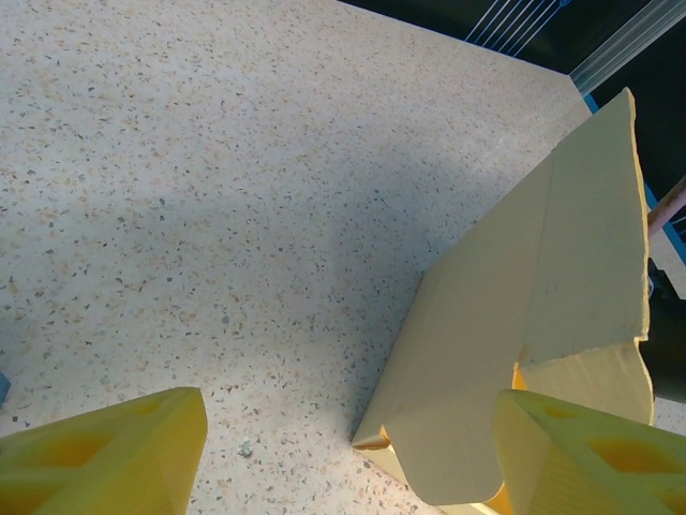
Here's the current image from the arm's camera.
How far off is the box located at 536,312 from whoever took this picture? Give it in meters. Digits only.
0.150
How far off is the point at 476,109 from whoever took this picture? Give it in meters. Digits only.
0.497
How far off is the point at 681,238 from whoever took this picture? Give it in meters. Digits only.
0.633
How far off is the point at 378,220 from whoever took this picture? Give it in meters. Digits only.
0.338
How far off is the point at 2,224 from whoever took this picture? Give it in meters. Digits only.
0.211
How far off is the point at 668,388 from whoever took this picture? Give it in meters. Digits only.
0.217
